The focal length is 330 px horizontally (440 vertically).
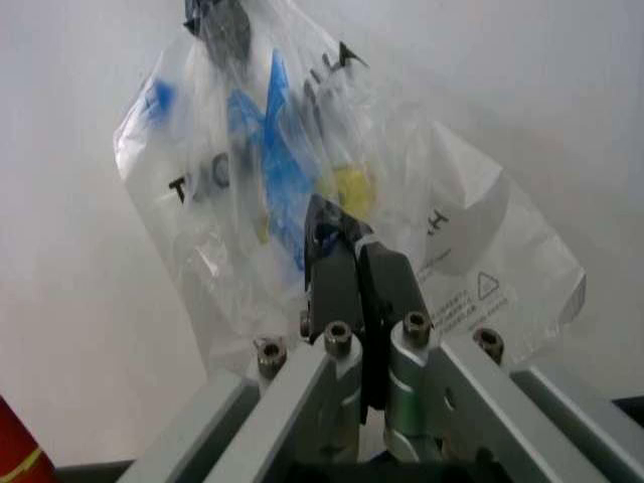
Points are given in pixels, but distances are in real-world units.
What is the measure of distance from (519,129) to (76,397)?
85.8 centimetres

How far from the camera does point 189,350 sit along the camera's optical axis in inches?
21.76

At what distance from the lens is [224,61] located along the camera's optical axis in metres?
0.345

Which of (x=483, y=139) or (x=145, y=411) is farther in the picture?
(x=145, y=411)

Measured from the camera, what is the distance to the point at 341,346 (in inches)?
3.37

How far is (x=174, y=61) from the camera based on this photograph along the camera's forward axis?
0.368m

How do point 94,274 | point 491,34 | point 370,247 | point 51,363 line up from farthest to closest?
1. point 51,363
2. point 94,274
3. point 491,34
4. point 370,247

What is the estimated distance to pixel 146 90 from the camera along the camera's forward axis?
37.5cm

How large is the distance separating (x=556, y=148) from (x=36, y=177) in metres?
0.698

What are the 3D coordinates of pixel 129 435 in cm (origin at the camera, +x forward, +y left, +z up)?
(68.1, 40.0, -29.9)

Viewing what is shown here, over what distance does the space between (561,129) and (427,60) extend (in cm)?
15.0

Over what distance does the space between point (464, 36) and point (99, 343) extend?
681 mm

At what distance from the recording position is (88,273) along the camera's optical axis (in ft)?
1.767

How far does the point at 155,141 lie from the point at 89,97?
5.05 inches

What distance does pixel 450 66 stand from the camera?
337 millimetres

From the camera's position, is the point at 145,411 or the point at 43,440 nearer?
the point at 145,411

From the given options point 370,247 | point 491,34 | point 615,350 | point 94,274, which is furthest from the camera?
point 94,274

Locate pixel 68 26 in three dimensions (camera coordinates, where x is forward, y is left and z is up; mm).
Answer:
(398, 309, 202)

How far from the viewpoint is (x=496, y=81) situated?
33.3cm

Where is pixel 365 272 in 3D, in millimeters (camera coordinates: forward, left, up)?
(117, -17, -7)

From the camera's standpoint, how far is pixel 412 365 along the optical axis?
0.087m

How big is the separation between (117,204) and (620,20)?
61.1 centimetres

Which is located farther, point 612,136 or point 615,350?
point 615,350
